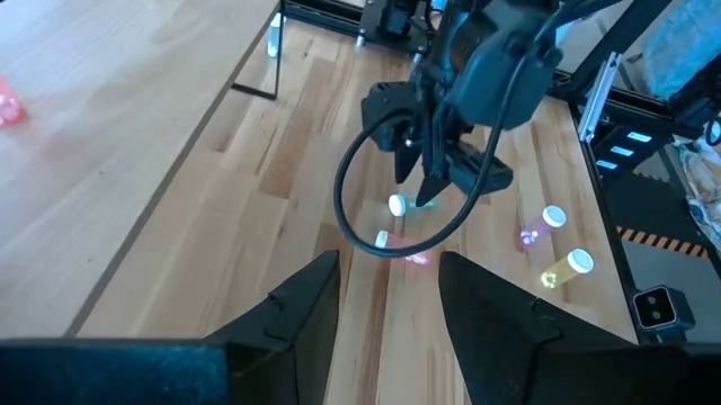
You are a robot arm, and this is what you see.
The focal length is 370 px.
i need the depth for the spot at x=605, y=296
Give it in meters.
0.463
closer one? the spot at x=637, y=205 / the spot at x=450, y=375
spot at x=450, y=375
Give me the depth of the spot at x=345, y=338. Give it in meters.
0.364
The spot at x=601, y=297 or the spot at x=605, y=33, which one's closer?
spot at x=601, y=297
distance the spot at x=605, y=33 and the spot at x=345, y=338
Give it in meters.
0.664
